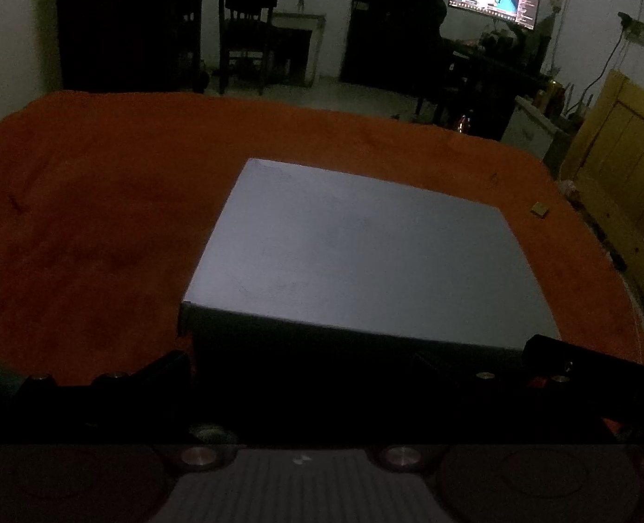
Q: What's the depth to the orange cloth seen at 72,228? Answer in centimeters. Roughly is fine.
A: It's 51 cm away.
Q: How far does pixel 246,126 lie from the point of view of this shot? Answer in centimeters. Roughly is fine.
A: It's 90 cm away.
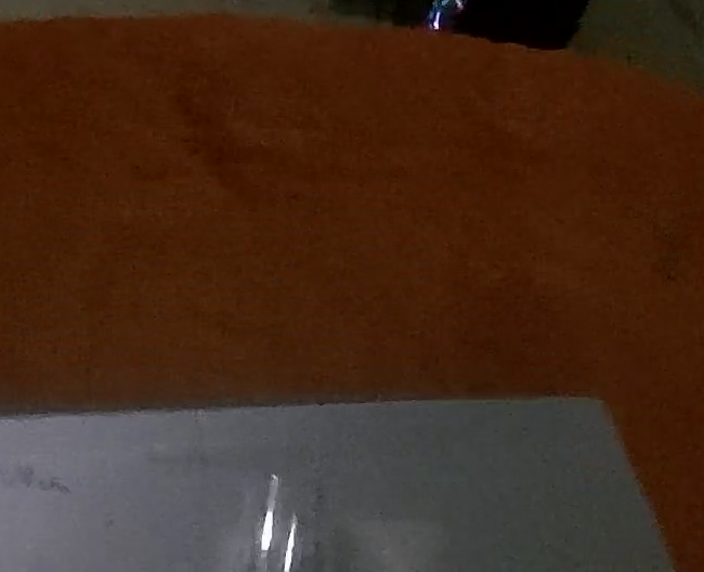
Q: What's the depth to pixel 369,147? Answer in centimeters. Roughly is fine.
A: It's 60 cm away.
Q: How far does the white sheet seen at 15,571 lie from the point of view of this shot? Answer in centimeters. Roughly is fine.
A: It's 30 cm away.
